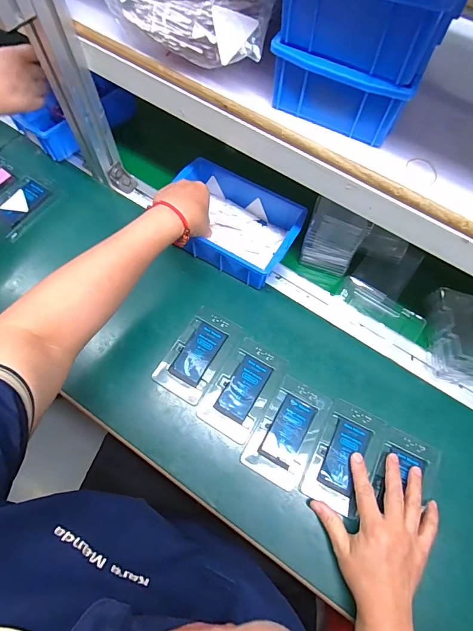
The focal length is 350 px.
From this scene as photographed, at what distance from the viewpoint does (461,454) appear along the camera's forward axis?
46.8 cm

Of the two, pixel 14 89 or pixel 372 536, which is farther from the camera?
pixel 14 89

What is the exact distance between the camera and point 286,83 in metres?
0.341

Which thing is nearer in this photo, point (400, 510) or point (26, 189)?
point (400, 510)

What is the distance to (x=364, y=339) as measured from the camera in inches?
20.69

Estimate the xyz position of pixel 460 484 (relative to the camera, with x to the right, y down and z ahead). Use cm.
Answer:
(29.2, 21.9, 46.0)

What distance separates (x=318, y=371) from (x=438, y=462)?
189mm

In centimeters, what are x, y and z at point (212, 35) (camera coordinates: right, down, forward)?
(-2.2, -26.4, 33.4)

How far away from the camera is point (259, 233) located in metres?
0.562

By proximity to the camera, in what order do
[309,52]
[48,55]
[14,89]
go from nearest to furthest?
[309,52], [48,55], [14,89]

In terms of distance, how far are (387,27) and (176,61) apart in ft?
0.741

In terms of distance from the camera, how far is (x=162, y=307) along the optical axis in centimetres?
53.3

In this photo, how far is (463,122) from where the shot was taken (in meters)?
0.374

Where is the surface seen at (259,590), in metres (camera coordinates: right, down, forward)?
(0.019, 0.232, 0.300)

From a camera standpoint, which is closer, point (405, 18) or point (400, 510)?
point (405, 18)

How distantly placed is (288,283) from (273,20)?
1.073 ft

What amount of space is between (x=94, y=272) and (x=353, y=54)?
31.3cm

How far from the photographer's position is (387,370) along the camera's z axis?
0.505 m

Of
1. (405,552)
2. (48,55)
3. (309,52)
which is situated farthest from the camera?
(48,55)

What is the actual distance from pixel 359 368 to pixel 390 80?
13.52 inches

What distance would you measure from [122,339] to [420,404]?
0.427 metres

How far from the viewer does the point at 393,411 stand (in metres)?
0.477

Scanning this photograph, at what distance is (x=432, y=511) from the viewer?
42.1 cm
